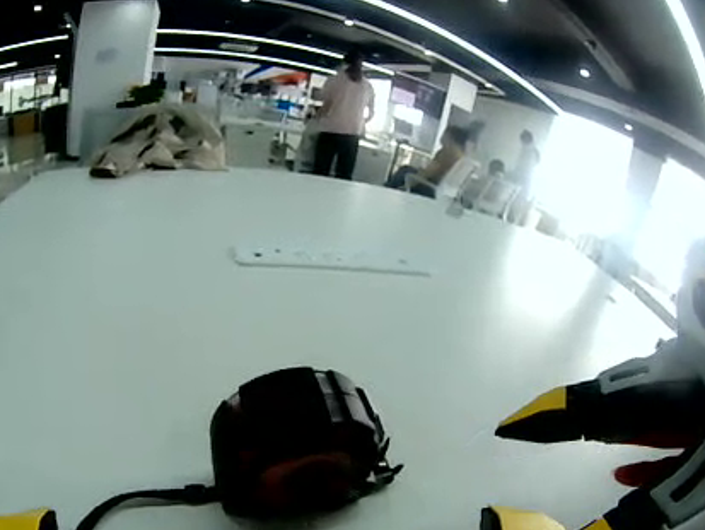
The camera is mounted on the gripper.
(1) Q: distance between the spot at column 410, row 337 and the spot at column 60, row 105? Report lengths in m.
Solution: 5.976
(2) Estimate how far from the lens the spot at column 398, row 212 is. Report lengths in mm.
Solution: 903
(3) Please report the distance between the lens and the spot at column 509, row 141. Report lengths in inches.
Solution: 214.1
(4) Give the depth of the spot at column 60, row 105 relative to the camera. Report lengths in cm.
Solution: 373.0
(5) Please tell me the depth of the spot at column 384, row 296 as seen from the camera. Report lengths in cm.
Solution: 45.1
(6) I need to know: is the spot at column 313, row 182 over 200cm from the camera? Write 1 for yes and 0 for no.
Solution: 0
